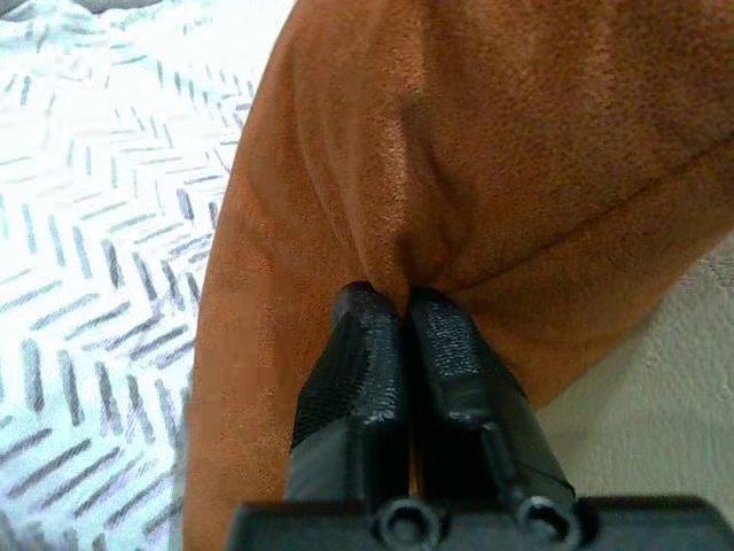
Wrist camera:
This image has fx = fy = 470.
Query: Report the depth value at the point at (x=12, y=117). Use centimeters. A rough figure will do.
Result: Roughly 31 centimeters
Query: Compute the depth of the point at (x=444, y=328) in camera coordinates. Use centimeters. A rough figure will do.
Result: Roughly 8 centimeters
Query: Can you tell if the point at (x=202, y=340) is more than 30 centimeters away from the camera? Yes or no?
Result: No
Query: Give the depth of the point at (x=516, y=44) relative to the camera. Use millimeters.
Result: Roughly 66 millimeters
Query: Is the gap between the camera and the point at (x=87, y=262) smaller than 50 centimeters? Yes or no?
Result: Yes
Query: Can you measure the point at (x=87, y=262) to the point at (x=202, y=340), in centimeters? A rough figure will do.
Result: Roughly 14 centimeters
